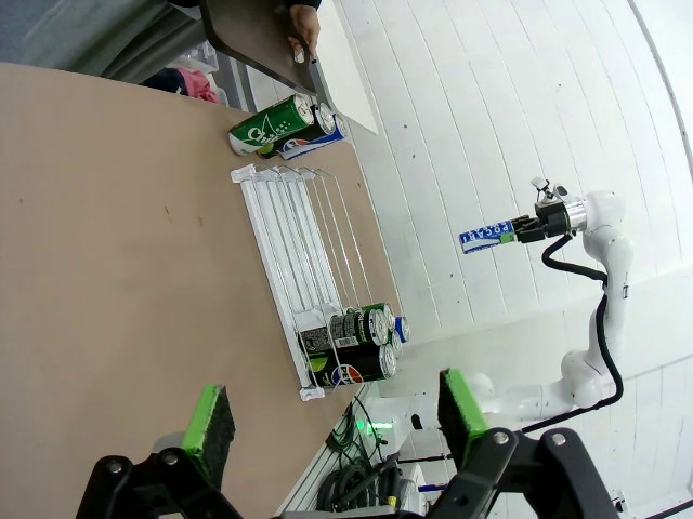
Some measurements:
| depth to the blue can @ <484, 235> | 87.3 centimeters |
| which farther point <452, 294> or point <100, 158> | point <452, 294> |
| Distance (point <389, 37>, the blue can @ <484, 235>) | 118.5 centimeters |
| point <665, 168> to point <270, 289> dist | 170.4 centimeters |
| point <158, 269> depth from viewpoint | 39.6 centimeters |
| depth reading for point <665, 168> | 125.6 centimeters |
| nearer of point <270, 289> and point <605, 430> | point <270, 289> |
